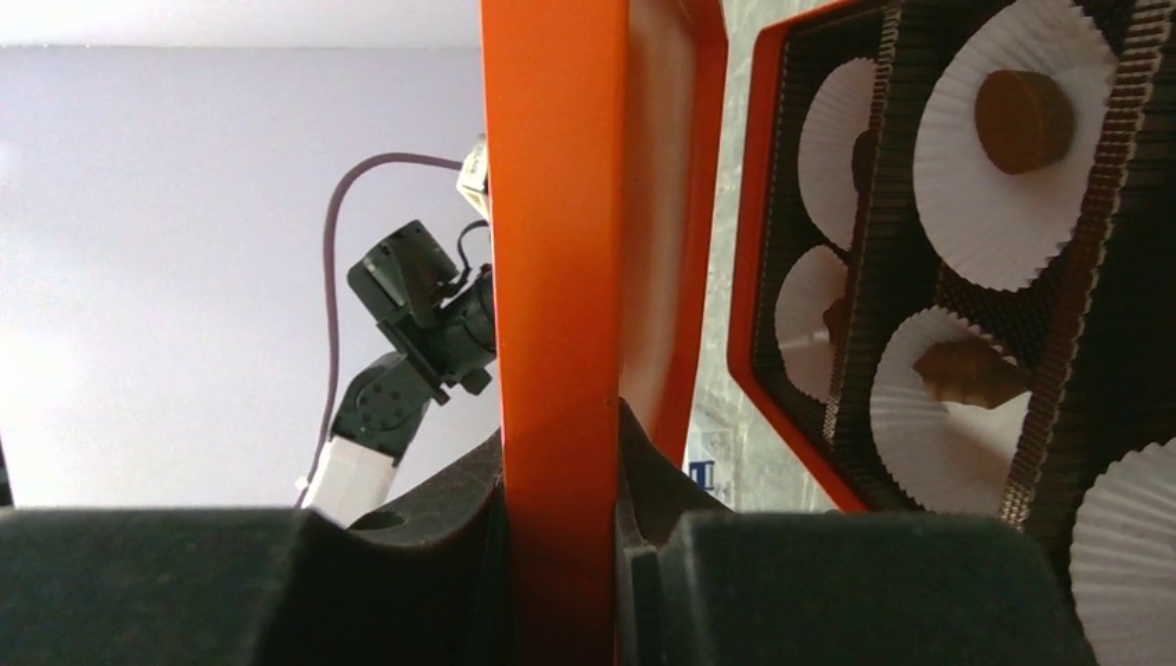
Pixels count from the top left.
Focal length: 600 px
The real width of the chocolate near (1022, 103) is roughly 3.2 cm.
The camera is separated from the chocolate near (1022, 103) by 19.5 cm.
